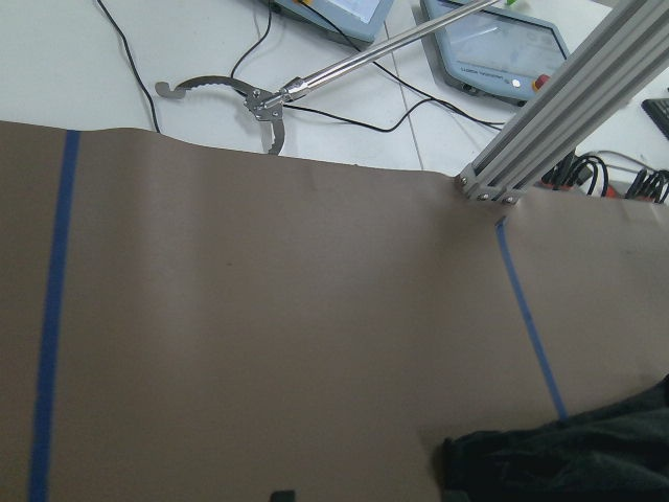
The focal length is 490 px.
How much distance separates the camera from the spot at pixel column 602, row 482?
38.9 cm
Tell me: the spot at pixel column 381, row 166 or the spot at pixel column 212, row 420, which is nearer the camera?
The spot at pixel column 212, row 420
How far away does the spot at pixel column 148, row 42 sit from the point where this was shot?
61.0 cm
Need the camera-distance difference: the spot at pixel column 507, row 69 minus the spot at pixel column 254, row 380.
46.5 cm
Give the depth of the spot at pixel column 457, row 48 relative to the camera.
79.5 cm
